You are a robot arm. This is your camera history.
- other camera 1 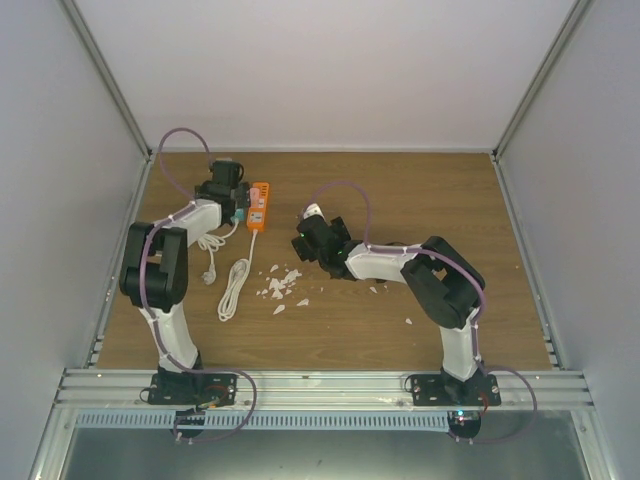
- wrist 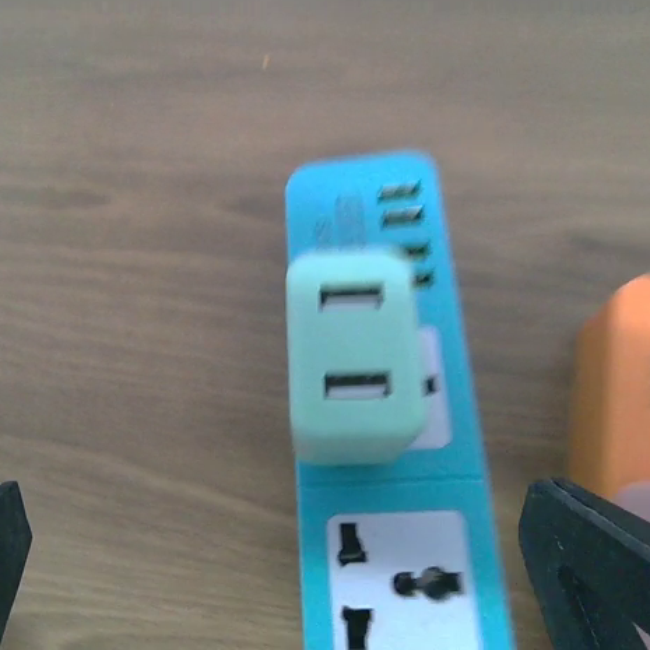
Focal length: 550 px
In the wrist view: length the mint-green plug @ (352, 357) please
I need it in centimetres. I'd say 5.3 cm.
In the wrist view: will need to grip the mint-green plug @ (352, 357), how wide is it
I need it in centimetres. The mint-green plug @ (352, 357): about 2.8 cm.
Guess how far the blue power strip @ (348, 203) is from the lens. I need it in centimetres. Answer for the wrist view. The camera is 17.5 cm from the blue power strip @ (348, 203).
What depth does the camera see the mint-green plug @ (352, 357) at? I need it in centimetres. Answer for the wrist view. Approximately 11.8 cm.
